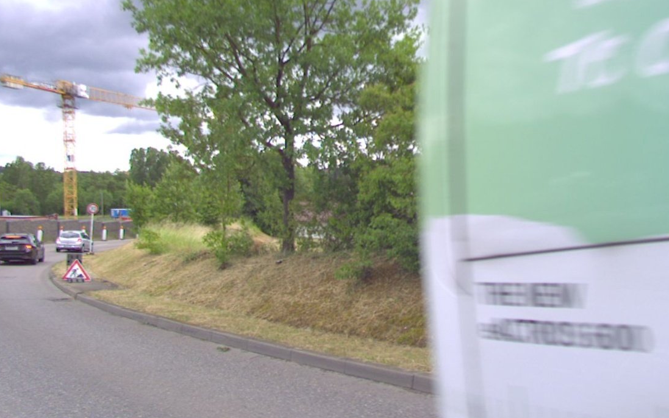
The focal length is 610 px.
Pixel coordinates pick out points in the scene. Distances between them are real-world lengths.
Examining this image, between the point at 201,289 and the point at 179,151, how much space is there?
6.56 meters

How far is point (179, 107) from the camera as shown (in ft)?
49.6

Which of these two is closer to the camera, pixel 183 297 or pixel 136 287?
pixel 183 297

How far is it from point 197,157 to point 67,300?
207 inches

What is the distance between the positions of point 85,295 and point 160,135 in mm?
5236

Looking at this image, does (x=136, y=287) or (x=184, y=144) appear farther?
(x=184, y=144)

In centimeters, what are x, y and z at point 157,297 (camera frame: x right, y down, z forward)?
(-421, 207, 1491)

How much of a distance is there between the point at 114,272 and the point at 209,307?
1151 centimetres

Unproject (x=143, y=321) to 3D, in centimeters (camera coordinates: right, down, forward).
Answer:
(-339, 196, 1118)

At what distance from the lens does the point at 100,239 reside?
2780 inches

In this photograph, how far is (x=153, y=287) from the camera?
52.7ft

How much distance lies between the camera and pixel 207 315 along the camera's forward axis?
1198cm

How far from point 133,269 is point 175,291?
731 cm

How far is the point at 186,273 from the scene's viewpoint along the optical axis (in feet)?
52.9

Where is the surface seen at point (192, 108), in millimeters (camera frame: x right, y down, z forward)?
(-3485, -2419, 15480)

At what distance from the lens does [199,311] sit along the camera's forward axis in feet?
41.2

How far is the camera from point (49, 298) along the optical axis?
17.1 meters

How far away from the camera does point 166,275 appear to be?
55.8 ft

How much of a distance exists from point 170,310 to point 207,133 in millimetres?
6694

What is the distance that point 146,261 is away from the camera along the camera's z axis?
21.9 m

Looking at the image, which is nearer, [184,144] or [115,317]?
[115,317]

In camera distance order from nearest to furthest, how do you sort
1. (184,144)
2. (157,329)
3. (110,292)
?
(157,329), (110,292), (184,144)

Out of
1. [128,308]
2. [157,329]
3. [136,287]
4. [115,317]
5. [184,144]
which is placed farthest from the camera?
[184,144]
